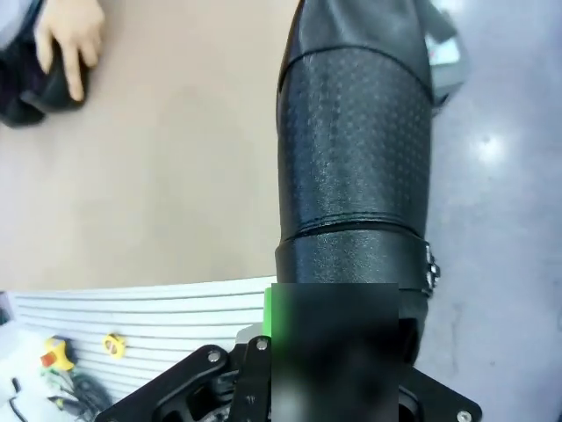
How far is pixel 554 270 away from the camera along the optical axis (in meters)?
1.08

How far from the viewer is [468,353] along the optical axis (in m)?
1.23

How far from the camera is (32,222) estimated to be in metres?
0.47

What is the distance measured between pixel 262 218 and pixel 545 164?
1353 mm

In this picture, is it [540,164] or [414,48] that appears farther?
[540,164]

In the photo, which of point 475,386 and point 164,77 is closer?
point 164,77

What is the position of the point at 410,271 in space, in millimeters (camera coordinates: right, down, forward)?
(45, 18, 103)

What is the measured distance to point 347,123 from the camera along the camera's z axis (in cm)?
11.0

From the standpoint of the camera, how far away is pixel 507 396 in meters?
1.22

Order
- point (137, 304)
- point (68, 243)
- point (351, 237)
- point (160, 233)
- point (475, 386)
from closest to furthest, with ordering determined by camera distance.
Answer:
point (351, 237)
point (160, 233)
point (68, 243)
point (137, 304)
point (475, 386)

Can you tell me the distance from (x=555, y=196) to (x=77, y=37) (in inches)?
65.33

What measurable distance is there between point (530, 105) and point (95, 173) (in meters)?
1.52

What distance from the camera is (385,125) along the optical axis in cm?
10.9

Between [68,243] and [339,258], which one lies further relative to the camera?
[68,243]

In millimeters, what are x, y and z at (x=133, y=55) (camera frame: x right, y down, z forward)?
(-203, -226, 370)

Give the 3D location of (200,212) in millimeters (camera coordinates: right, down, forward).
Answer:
(-101, -9, 394)

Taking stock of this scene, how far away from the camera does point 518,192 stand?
107.1 centimetres

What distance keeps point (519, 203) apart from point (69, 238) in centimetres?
149.6

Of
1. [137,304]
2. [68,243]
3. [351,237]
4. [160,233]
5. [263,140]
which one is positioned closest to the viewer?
[351,237]

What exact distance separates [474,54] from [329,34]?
1330mm

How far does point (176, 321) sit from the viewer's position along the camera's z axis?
59.9 cm

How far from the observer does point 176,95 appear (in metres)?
0.37

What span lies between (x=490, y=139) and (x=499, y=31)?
50.8cm
